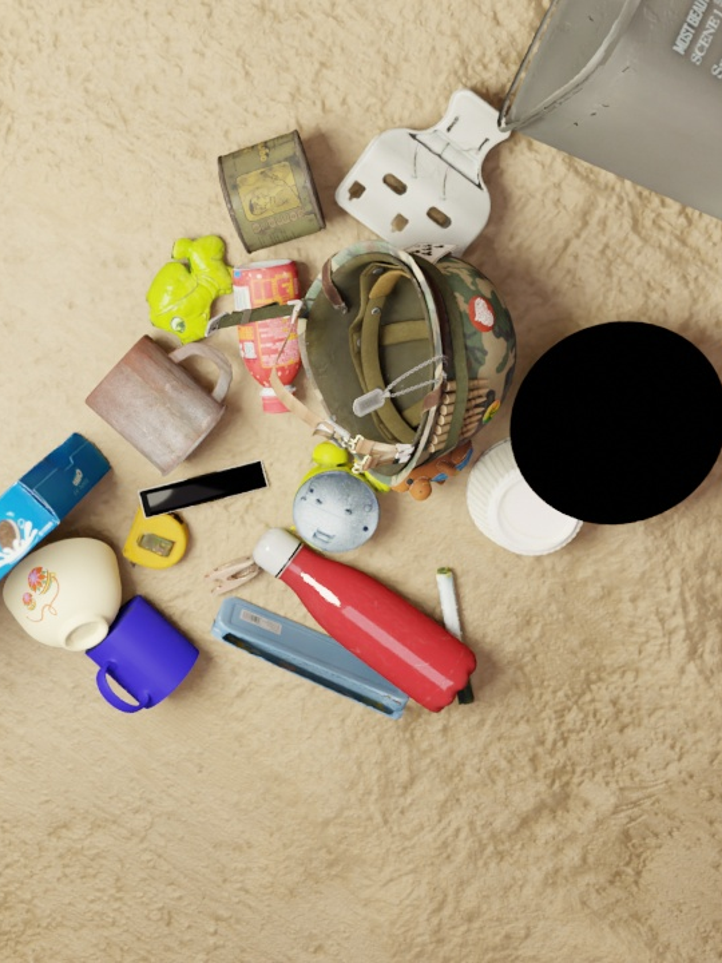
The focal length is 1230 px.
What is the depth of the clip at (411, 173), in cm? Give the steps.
Edges: (488, 103), (383, 241)
Real span ~ 15.2 cm
Apparent span = sqrt((488 - 383)**2 + (241 - 103)**2) = 173 px
Depth = focal length * real span / apparent span = 1230 * 15.2 / 173 = 108.1 cm
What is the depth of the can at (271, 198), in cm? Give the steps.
Edges: (255, 143), (286, 242)
Real span ~ 9.0 cm
Apparent span = sqrt((286 - 255)**2 + (242 - 143)**2) = 104 px
Depth = focal length * real span / apparent span = 1230 * 9.0 / 104 = 106.4 cm
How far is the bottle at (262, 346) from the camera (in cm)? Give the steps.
Edges: (267, 260), (266, 413)
Real span ~ 14.1 cm
Apparent span = sqrt((267 - 266)**2 + (413 - 260)**2) = 153 px
Depth = focal length * real span / apparent span = 1230 * 14.1 / 153 = 113.4 cm
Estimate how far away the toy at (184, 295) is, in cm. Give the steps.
Edges: (219, 236), (163, 331)
Real span ~ 10.2 cm
Apparent span = sqrt((219 - 163)**2 + (331 - 236)**2) = 110 px
Depth = focal length * real span / apparent span = 1230 * 10.2 / 110 = 114.1 cm
